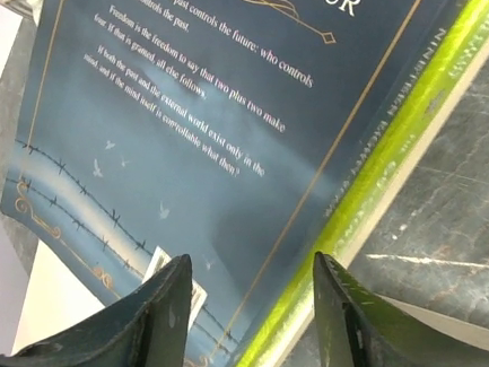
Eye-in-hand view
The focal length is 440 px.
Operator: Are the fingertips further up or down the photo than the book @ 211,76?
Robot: The fingertips are further down in the photo.
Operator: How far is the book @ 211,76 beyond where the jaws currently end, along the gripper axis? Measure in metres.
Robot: About 0.050 metres, forward only.
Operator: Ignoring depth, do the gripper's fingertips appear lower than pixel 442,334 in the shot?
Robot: No.
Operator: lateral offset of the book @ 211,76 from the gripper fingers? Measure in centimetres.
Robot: Looks like 1.4 centimetres left.
